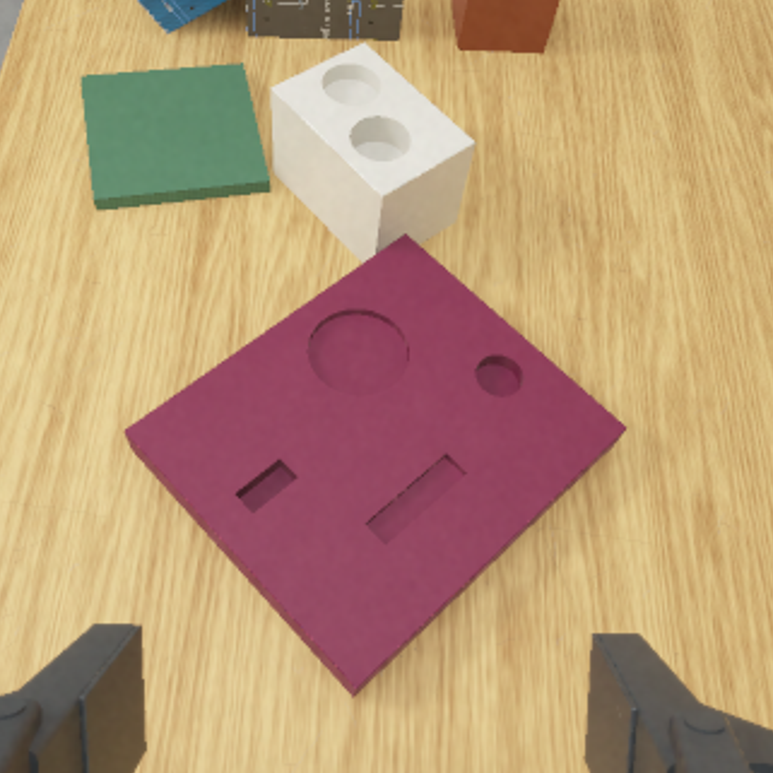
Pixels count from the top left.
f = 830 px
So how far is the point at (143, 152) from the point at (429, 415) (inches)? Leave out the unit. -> 9
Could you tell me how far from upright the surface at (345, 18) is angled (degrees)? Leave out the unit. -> 0
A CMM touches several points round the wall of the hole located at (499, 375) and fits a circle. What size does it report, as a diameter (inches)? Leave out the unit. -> 1
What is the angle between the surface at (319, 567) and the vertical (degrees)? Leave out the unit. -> 90
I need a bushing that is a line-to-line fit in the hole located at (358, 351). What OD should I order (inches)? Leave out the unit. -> 2
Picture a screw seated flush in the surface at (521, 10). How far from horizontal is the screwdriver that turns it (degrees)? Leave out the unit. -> 0
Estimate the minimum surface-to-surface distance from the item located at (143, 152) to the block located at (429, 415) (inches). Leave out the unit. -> 3
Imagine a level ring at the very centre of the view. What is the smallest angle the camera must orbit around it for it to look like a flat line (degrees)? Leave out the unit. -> 60
